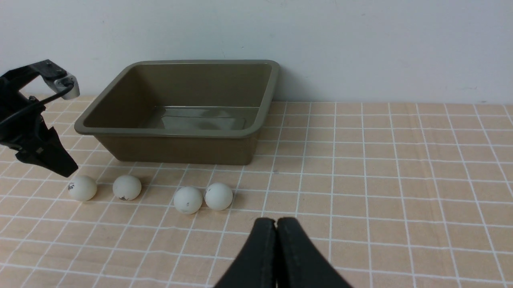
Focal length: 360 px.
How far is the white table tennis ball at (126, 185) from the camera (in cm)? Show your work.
Actual span ≈ 3.7 cm
Edges: (125, 200), (128, 175)
Apparent span = sqrt((128 - 125)^2 + (200 - 175)^2) = 25 px
Distance = focal length * actual span / apparent span = 360 * 3.7 / 25 = 53.3 cm
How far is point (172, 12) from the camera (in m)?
0.653
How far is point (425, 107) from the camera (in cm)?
65.4
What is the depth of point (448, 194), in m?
0.497
